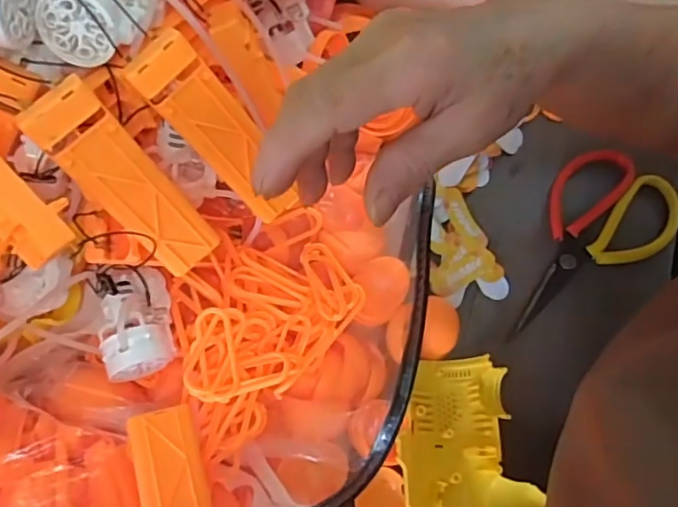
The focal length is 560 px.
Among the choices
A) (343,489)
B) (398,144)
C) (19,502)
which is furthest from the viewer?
(343,489)

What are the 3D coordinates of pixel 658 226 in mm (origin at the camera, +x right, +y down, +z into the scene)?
(244, -21, 431)

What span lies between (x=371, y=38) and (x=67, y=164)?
143 millimetres

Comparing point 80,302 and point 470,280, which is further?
point 470,280

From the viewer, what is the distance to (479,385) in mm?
370

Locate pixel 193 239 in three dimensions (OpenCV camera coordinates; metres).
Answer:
(-0.078, -0.007, 0.301)

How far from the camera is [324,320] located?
0.35m

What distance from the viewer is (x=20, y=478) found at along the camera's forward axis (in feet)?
0.89

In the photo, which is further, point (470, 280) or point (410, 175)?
point (470, 280)

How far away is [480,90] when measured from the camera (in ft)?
0.69

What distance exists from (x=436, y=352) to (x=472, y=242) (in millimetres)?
89

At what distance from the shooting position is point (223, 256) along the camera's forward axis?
1.196 feet

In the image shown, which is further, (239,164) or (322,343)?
(322,343)

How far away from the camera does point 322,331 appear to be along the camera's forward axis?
346mm

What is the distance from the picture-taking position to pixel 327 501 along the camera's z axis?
307mm

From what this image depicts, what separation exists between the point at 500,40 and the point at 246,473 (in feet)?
0.88

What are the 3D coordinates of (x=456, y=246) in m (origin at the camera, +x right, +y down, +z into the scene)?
(0.087, -0.005, 0.417)

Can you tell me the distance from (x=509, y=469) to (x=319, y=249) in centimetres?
18.2

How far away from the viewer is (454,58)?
20.1 centimetres

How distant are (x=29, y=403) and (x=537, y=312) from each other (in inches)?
12.96

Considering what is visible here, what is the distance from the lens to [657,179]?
436 millimetres

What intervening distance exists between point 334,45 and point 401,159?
210 millimetres

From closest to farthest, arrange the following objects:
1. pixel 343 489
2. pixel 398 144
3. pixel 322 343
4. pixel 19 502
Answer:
pixel 398 144 → pixel 19 502 → pixel 343 489 → pixel 322 343
